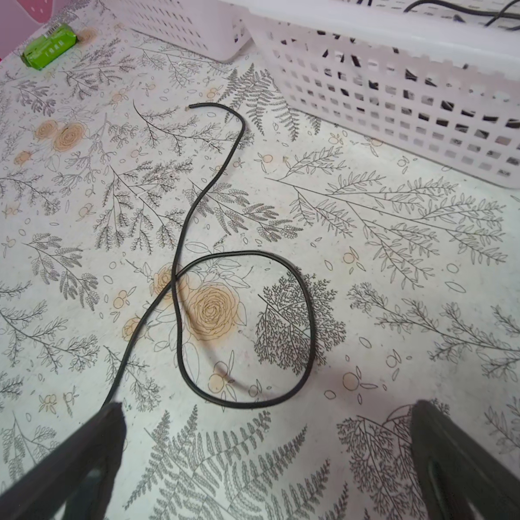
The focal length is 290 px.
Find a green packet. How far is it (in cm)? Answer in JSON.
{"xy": [57, 40], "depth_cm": 38.4}
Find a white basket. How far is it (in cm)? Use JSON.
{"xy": [502, 103], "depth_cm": 13.4}
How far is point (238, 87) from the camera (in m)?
0.290
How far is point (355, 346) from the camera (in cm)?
17.4
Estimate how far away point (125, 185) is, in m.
0.268
